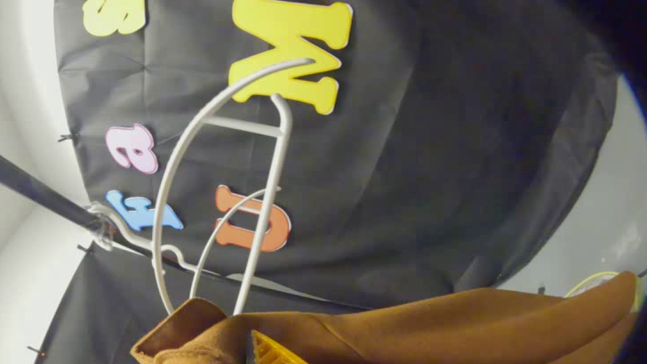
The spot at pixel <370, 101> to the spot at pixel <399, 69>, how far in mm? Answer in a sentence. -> Measured in 3D, the distance from the spot at pixel <370, 101> to the spot at pixel <399, 69> is 127 mm.
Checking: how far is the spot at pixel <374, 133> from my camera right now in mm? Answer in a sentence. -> The z-distance from the camera to the spot at pixel <374, 133> is 760 mm.
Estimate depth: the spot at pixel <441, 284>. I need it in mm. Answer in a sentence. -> The distance between the lens and the spot at pixel <441, 284> is 1068 mm.
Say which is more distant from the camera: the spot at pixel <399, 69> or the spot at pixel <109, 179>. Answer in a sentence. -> Of the spot at pixel <399, 69> and the spot at pixel <109, 179>, the camera is farther from the spot at pixel <109, 179>.
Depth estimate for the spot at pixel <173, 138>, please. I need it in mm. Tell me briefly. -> The depth of the spot at pixel <173, 138> is 764 mm.
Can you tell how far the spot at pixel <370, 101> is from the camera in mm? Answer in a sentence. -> Along the camera's viewing axis, the spot at pixel <370, 101> is 712 mm out.
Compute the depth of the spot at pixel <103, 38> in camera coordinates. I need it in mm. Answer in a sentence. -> The range from the camera to the spot at pixel <103, 38> is 589 mm.
